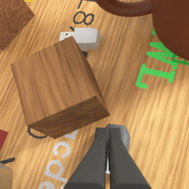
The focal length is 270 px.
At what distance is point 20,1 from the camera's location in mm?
211

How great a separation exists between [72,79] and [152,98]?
61 mm

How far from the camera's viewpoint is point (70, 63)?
0.16 metres

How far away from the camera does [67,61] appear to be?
0.16m

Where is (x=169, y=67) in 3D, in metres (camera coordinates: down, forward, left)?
(-0.019, 0.188, -0.053)

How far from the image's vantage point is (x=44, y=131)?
6.67 inches

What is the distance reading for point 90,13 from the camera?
0.22m

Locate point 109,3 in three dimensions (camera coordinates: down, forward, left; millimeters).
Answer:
(-59, 173, -10)

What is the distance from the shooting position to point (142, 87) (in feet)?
0.62

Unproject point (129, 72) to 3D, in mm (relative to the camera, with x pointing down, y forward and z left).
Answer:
(-16, 194, -25)

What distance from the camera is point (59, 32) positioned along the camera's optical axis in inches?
8.68

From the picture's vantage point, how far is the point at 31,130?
19.7 cm

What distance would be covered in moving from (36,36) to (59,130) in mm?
90

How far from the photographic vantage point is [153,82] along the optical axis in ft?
0.61

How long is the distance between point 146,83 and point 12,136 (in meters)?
0.10
